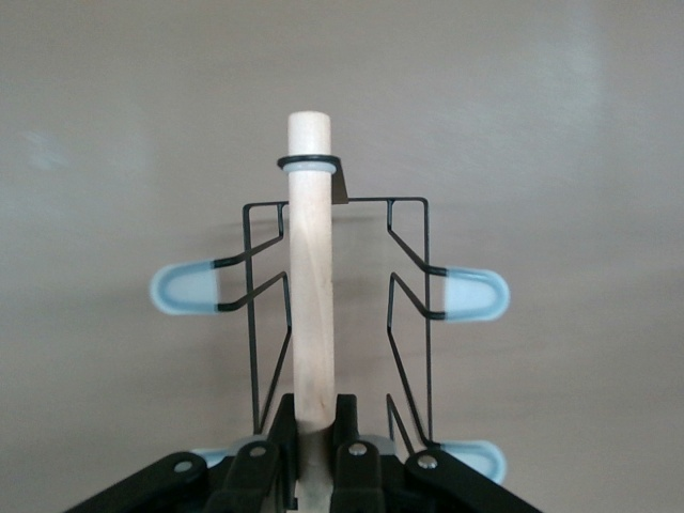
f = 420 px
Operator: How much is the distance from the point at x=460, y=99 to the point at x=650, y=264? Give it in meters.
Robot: Approx. 0.252 meters.
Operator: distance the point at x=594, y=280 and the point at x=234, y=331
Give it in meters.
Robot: Approx. 0.358 meters.
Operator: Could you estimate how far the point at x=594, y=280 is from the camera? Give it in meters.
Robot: Approx. 0.409 meters.
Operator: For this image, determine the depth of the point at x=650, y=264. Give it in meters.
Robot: Approx. 0.411 meters.
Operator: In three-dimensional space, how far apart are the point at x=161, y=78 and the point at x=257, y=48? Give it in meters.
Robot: Approx. 0.089 meters.
